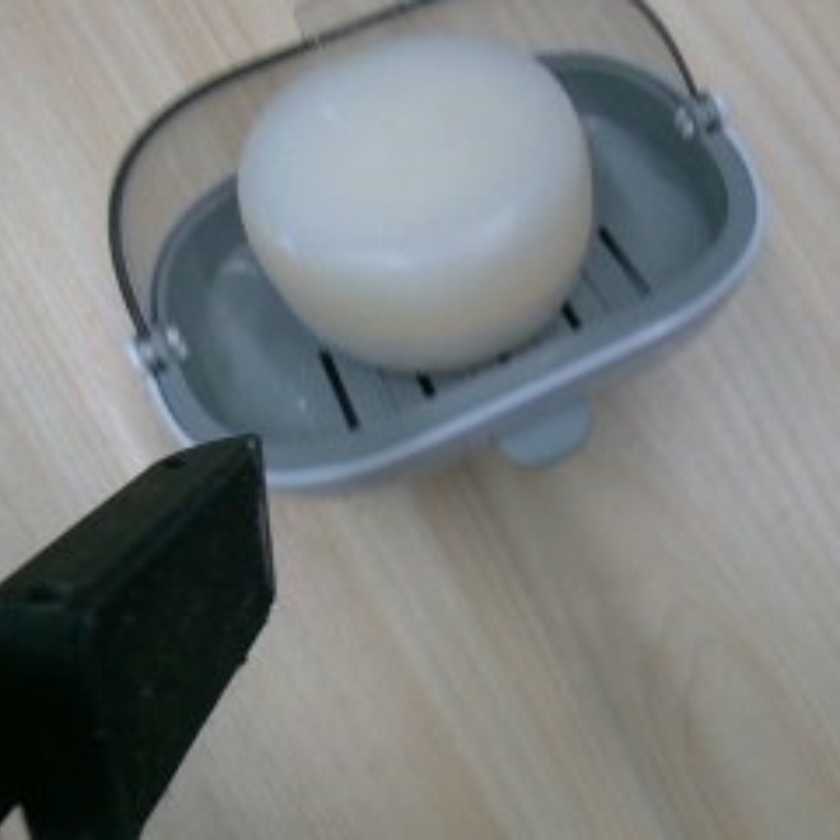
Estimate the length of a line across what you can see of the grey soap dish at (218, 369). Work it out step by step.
Real span ≈ 15.6 cm
Opposite edges: (117, 271), (757, 196)
Apparent span = √((757 - 117)² + (271 - 196)²) = 644 px
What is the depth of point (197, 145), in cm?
19.7
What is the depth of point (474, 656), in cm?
19.6
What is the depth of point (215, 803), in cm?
18.7
